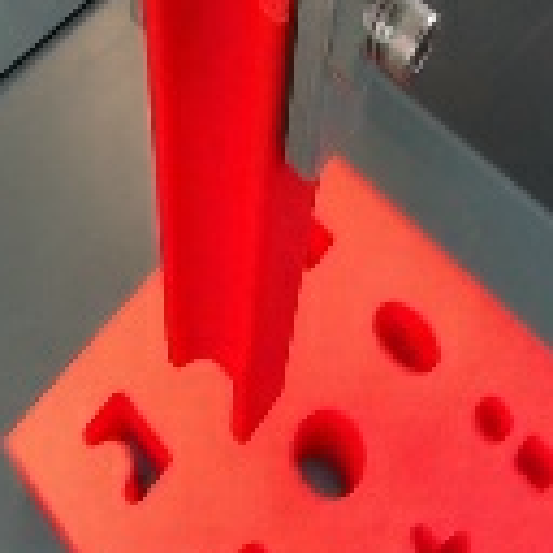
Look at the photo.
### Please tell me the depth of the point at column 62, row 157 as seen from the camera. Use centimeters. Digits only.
46.2

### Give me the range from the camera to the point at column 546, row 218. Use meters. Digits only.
0.474

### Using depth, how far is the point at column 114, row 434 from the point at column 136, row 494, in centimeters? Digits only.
3.0

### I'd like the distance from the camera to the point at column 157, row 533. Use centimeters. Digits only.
32.2

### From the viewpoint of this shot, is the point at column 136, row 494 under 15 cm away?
no

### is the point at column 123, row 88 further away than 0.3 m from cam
yes

